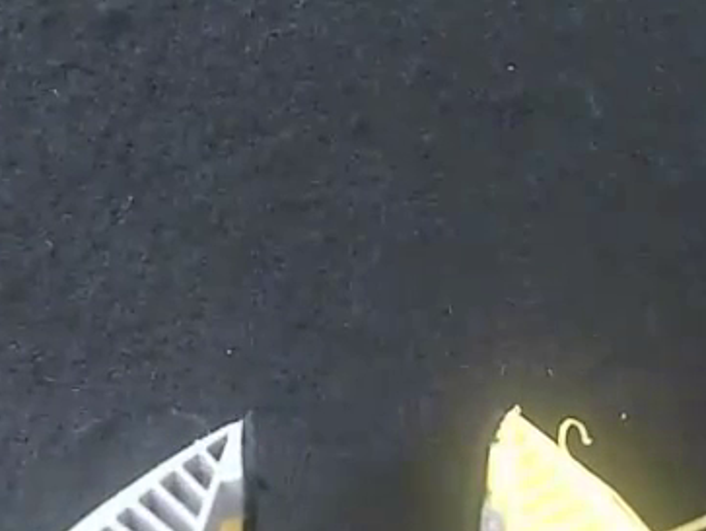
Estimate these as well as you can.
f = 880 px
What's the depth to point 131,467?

18.2 centimeters

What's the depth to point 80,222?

20.5 centimeters

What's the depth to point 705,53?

25.1 centimeters

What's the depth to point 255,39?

23.5 centimeters

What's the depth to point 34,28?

22.8 centimeters

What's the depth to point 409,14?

24.5 centimeters

